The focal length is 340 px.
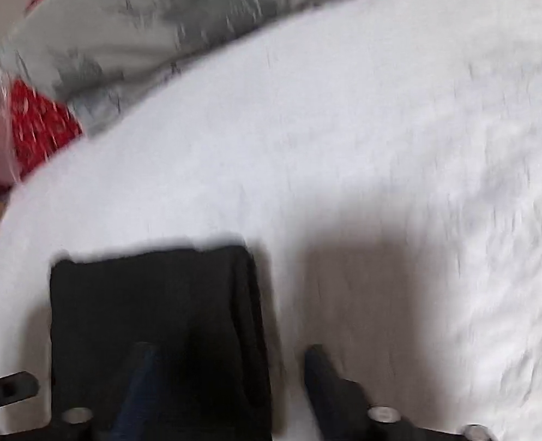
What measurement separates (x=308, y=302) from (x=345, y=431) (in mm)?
119

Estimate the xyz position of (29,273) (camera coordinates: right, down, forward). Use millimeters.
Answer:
(-347, 67, 390)

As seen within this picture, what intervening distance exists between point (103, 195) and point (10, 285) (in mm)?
263

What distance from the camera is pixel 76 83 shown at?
0.465 metres

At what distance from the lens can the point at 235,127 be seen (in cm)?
30.4

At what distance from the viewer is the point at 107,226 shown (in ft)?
1.061

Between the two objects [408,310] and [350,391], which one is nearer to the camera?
[350,391]

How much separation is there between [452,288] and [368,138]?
118 mm

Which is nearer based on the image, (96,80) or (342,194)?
(342,194)

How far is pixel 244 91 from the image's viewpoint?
0.333m

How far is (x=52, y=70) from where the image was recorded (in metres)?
0.421

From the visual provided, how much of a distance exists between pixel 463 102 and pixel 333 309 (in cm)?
17.0

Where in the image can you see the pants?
[163,341]

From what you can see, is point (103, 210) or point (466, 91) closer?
point (466, 91)

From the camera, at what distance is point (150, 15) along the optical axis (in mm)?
379

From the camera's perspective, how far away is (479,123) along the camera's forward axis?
0.187 metres

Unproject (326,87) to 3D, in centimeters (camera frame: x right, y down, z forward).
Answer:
(5.1, -11.6, 27.5)

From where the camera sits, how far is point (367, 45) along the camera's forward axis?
282 millimetres
